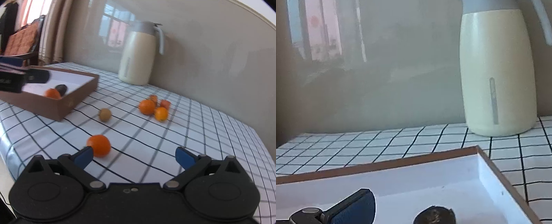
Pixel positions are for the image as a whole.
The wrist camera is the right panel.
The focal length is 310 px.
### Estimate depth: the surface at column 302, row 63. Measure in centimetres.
Roughly 73.5 cm.

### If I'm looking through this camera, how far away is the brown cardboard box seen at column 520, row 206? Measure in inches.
I'd say 9.4 in.

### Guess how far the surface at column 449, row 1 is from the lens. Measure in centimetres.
Approximately 60.4 cm.

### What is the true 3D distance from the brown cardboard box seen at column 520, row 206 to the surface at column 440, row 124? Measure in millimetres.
Straight line: 437 mm.

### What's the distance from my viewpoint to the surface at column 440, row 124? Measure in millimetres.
672 mm.

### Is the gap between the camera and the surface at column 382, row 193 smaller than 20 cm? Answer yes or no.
no

